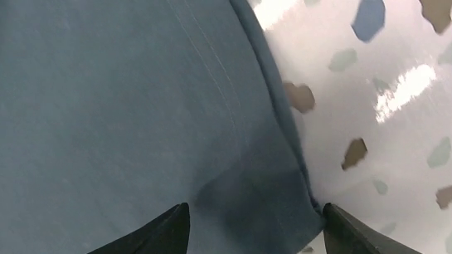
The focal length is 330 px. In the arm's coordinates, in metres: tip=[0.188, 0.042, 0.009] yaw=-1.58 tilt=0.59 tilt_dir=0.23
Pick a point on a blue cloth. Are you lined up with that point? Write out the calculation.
Blue cloth: at (137, 102)
Going straight down, the gripper lands at: (258, 207)
Gap right in the image ≈ -0.054 m
Gap up in the image ≈ 0.049 m
Image right, in the arm's axes = (cos(yaw), sin(yaw)) = (cos(-1.58), sin(-1.58)) = (-0.009, -1.000)
Image up, in the arm's axes = (-sin(yaw), cos(yaw)) = (1.000, -0.009)
Move = gap right × image right + gap up × image up = -0.054 × (-0.009, -1.000) + 0.049 × (1.000, -0.009) = (0.049, 0.054) m
Goal = tip + move = (0.188, 0.042) + (0.049, 0.054) = (0.237, 0.096) m
Distance to move = √(0.049² + 0.054²) = 0.073 m
Lined up (within 0.02 m)? 0.073 ≥ 0.02, so no
